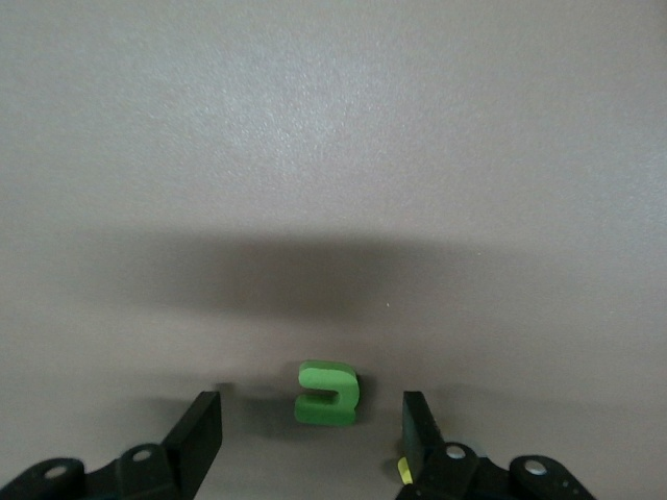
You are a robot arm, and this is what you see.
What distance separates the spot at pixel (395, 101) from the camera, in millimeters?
147 millimeters

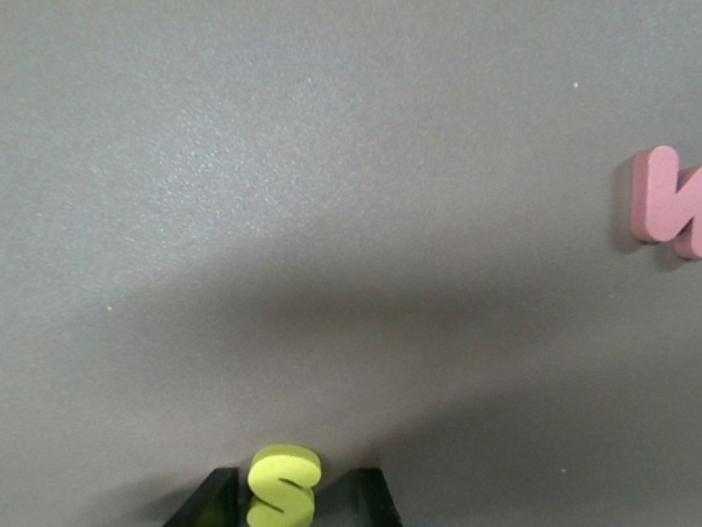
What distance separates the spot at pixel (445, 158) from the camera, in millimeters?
148 millimeters

